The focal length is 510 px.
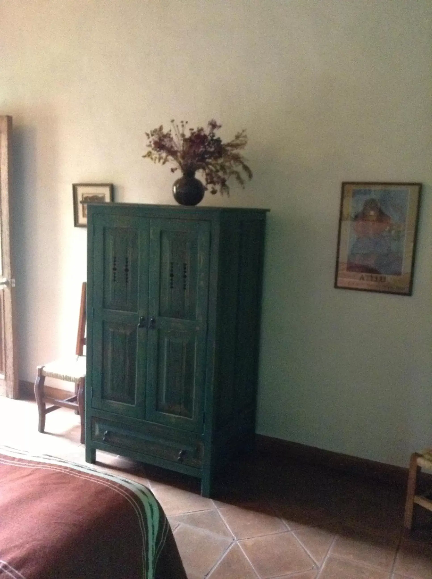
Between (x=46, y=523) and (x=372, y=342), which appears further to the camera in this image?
(x=372, y=342)

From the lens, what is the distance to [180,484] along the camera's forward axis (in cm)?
299

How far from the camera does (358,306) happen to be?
9.93ft

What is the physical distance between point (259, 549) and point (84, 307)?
2.05m

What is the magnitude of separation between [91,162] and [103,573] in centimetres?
291

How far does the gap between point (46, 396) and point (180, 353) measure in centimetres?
187

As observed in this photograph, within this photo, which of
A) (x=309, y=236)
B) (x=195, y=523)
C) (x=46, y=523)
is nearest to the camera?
(x=46, y=523)

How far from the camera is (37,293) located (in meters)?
4.14

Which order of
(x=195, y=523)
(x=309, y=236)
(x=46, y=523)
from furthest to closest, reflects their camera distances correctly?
(x=309, y=236) > (x=195, y=523) > (x=46, y=523)

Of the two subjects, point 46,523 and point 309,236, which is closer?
point 46,523

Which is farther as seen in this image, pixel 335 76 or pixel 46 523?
pixel 335 76

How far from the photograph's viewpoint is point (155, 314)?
2.84m

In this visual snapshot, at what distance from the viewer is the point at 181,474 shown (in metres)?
3.10

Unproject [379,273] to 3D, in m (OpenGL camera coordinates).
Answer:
(0.94, 0.09, -2.95)

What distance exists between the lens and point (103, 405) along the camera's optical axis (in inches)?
121

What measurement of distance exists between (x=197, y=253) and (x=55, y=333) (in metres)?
1.92

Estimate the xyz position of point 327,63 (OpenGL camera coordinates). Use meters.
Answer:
(0.64, 1.29, -2.93)

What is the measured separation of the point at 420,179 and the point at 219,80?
1.37 m

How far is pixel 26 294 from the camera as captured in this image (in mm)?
4195

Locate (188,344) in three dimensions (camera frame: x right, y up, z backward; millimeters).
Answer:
(-148, -299, -2791)

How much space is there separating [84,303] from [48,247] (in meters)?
0.63

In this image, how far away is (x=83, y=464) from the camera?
3.16 meters

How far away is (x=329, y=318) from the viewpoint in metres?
3.11
